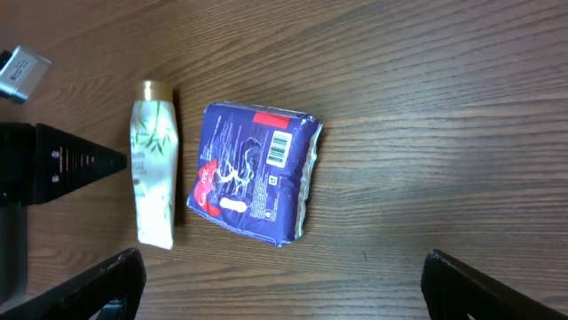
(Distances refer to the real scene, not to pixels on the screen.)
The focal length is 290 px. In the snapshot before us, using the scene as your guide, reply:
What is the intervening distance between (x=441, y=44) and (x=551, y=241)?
0.196 meters

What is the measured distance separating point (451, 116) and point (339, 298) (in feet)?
0.707

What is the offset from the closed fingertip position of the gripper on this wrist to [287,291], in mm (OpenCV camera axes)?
(7, 116, 233)

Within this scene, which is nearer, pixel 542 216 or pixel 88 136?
pixel 542 216

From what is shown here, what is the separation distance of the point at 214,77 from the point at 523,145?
34.1 cm

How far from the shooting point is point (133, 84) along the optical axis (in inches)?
17.41

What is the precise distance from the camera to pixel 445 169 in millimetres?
270

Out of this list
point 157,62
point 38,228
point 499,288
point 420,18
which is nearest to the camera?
point 499,288

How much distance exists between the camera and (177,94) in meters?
0.406

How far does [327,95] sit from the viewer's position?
1.046 ft

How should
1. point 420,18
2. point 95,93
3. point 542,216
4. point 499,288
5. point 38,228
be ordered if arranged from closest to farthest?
point 499,288 → point 542,216 → point 420,18 → point 95,93 → point 38,228

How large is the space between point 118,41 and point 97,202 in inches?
10.34

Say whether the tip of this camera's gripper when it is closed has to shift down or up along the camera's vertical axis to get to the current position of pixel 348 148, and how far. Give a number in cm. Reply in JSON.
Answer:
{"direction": "up", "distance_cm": 4.5}

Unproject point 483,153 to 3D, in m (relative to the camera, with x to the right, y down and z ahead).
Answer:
(0.183, -0.005, 0.259)

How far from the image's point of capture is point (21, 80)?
0.784 feet

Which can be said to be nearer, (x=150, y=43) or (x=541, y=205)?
(x=541, y=205)

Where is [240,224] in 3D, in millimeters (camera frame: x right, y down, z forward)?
(-41, 66, 290)

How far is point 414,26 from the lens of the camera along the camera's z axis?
286mm

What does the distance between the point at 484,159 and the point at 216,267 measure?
1.045 feet

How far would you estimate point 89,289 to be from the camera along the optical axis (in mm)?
70

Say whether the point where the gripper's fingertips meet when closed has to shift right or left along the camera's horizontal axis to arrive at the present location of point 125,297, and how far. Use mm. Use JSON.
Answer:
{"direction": "left", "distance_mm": 46}

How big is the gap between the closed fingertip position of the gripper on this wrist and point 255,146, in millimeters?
198

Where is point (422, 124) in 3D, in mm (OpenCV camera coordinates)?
(137, -33, 280)

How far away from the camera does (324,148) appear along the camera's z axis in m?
0.318

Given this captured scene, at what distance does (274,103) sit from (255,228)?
149mm

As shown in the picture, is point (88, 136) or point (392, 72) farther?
point (88, 136)

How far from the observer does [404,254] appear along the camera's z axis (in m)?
0.281
